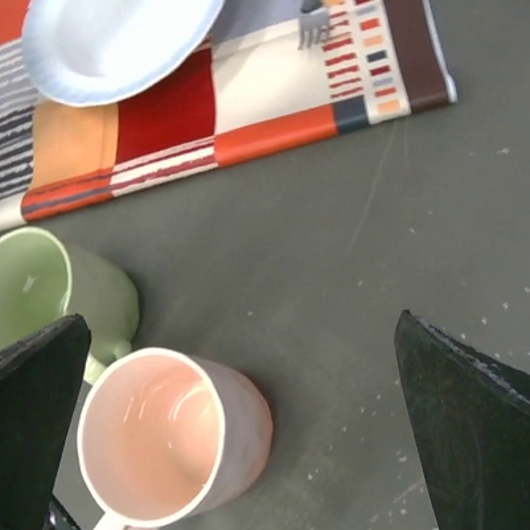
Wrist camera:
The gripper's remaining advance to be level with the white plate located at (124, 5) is 0.399 metres.
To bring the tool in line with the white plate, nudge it left.
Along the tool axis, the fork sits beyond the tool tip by 0.335 metres.
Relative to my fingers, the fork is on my right.
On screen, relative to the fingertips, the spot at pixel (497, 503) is lower.
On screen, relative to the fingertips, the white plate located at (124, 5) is higher.
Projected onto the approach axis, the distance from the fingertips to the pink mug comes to 0.054 metres.
